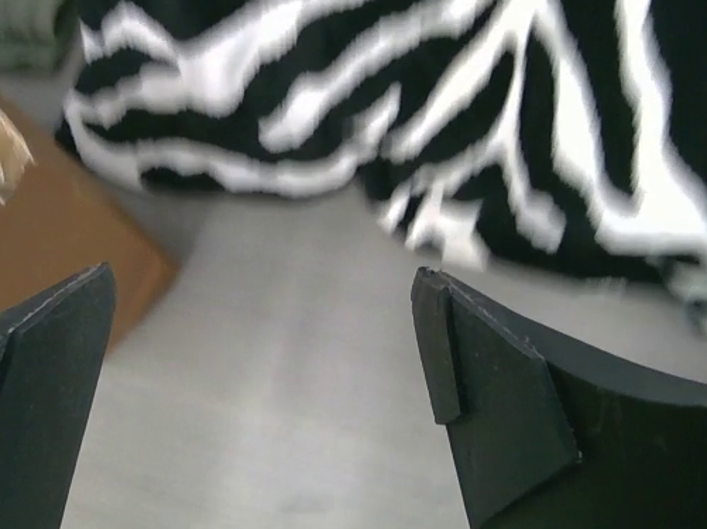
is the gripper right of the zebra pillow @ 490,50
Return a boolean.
false
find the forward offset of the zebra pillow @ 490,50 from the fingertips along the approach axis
20.0 centimetres
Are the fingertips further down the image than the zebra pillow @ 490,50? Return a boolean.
true
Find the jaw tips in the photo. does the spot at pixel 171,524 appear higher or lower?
lower
